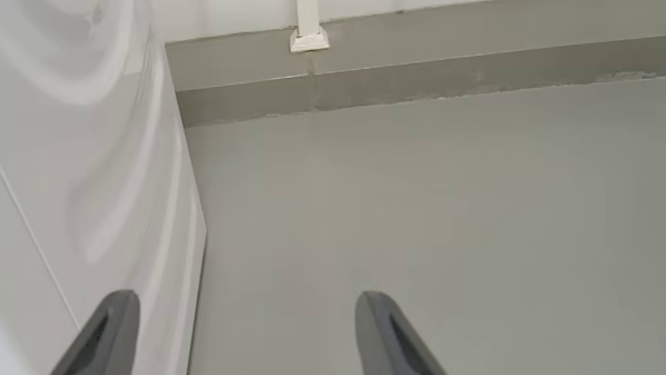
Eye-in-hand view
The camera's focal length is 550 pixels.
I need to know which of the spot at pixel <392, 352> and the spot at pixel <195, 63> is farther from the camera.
The spot at pixel <195, 63>.
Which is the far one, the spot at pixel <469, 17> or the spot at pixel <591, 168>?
The spot at pixel <469, 17>.
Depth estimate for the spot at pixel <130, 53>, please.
0.455 metres.
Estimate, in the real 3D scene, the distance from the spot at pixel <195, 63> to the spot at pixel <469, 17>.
0.530 metres.
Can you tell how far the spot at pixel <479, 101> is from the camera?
0.990 metres.
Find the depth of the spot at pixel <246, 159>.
0.890 metres.
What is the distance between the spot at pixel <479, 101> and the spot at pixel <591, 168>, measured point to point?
0.231 metres.
